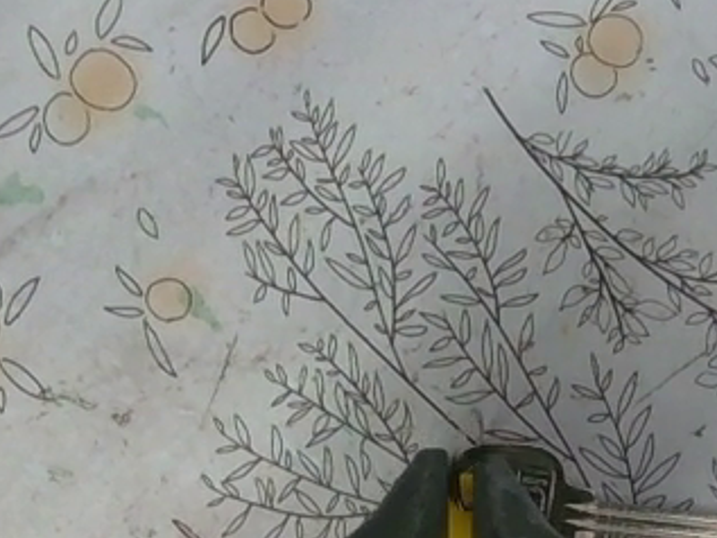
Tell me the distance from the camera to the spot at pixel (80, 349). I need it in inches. 6.5
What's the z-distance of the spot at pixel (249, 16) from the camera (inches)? 6.7
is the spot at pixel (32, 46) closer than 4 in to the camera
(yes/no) No.
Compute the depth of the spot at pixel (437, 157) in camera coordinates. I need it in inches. 6.4
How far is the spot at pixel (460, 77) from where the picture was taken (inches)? 6.4
